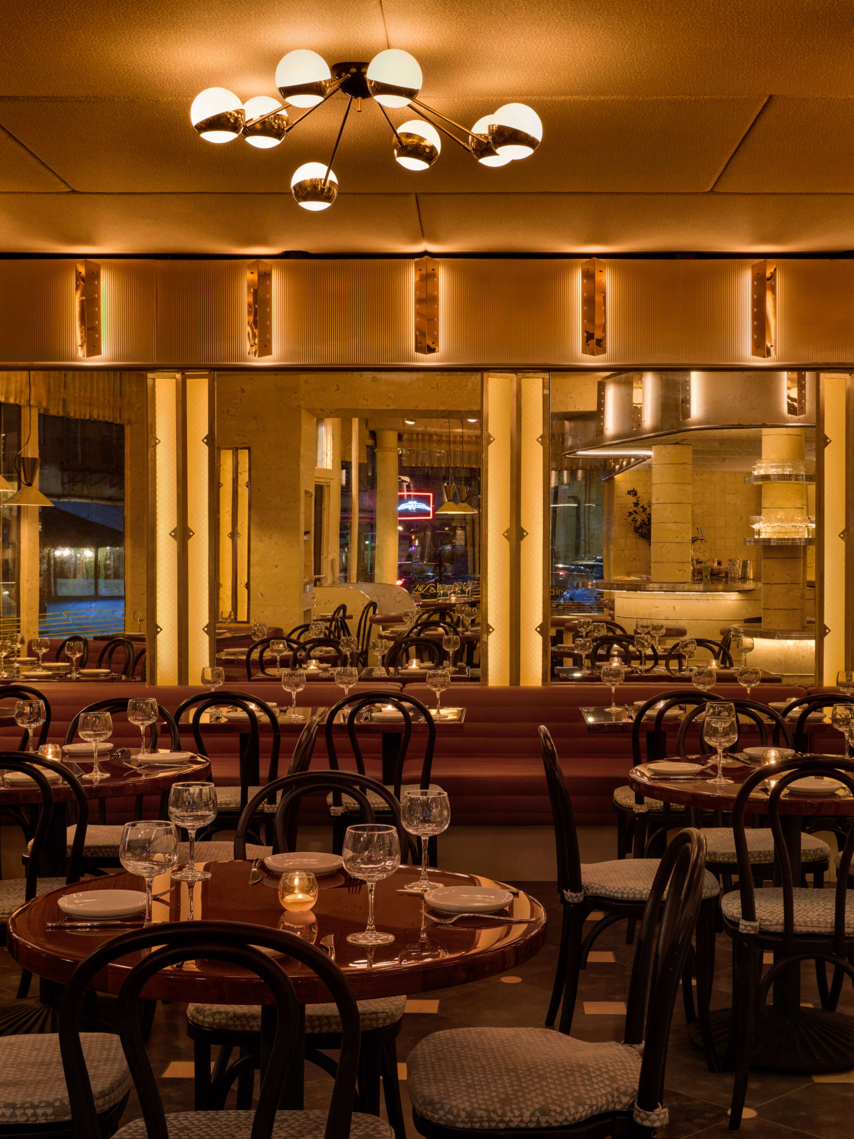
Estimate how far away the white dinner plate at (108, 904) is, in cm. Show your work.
Edge pixels: (59, 907), (147, 902)
Actual span ≈ 18.4 cm
Span in pixels = √((147 - 59)² + (907 - 902)²) = 88 px
Focal length ≈ 1270 px
Distance from the camera = focal length · actual span / span in pixels = 1270 · 18.4 / 88 = 265.5 cm
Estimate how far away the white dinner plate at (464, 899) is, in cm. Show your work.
Edge pixels: (425, 899), (512, 899)
Actual span ≈ 18.4 cm
Span in pixels = 512 - 425 = 87 px
Distance from the camera = focal length · actual span / span in pixels = 1270 · 18.4 / 87 = 268.6 cm
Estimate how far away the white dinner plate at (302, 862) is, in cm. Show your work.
Edge pixels: (262, 862), (342, 865)
Actual span ≈ 19.6 cm
Span in pixels = √((342 - 262)² + (865 - 862)²) = 80 px
Distance from the camera = focal length · actual span / span in pixels = 1270 · 19.6 / 80 = 311.1 cm
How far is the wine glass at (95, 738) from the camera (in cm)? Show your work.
Edge pixels: (96, 711), (93, 780)
Actual span ≈ 25.1 cm
Span in pixels = √((96 - 93)² + (780 - 711)²) = 69 px
Distance from the camera = focal length · actual span / span in pixels = 1270 · 25.1 / 69 = 462.0 cm
